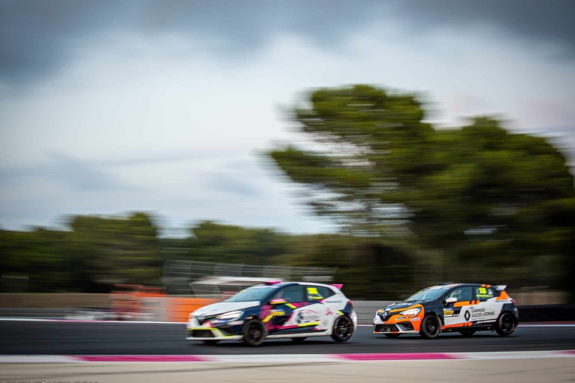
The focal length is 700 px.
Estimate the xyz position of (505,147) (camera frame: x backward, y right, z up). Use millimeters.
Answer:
(-36593, 11340, 2272)

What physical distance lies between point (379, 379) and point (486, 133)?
29.4 meters

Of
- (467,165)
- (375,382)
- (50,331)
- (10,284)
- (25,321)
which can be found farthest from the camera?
(10,284)

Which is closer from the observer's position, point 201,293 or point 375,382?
point 375,382

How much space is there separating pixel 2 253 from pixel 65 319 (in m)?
56.6

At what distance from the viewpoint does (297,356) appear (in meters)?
12.4

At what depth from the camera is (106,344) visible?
1414cm

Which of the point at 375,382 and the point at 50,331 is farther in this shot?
the point at 50,331

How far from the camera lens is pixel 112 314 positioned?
27.8m

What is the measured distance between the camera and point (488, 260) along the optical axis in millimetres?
36068

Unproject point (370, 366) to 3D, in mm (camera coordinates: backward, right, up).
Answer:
(-10803, 1271, -2687)

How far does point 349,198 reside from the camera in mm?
35242

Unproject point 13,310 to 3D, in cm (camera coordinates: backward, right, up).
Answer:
(-4430, -1723, -747)

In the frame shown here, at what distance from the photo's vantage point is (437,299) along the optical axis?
56.5 feet

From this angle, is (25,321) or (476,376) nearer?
(476,376)

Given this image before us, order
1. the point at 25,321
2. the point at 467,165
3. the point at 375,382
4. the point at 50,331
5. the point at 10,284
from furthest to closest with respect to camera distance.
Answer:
the point at 10,284 > the point at 467,165 > the point at 25,321 > the point at 50,331 > the point at 375,382

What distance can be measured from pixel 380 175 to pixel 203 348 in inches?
891

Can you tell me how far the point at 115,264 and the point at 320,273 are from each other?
50.6m

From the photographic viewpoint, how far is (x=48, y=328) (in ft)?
64.7

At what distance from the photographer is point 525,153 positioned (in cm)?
3672

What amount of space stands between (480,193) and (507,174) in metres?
1.72

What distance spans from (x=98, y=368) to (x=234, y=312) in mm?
4533

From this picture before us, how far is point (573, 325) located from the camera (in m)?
25.7
